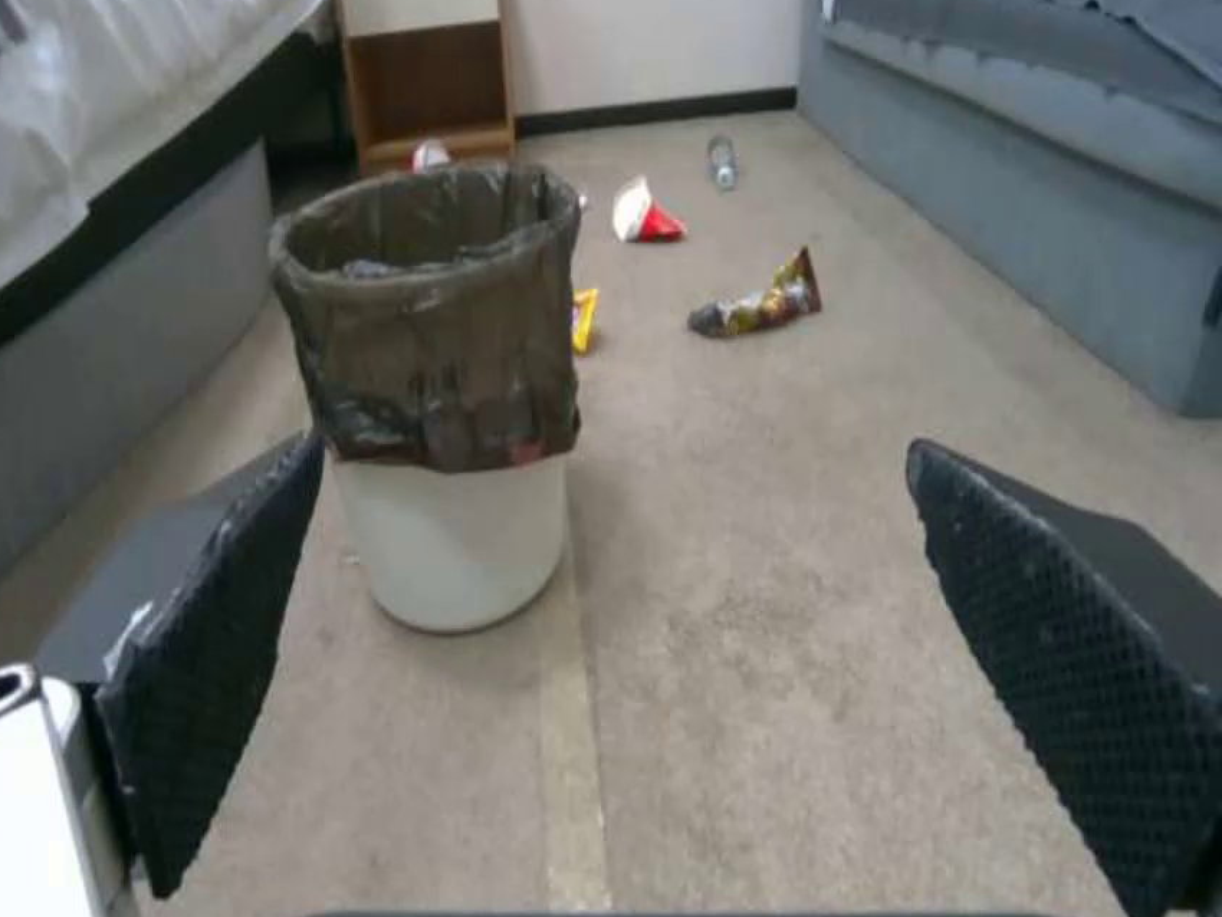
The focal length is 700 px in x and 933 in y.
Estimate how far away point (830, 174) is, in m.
1.477
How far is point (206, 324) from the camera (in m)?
1.055
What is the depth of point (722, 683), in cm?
54.1
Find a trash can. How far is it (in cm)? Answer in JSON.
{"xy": [424, 285], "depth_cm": 46.1}
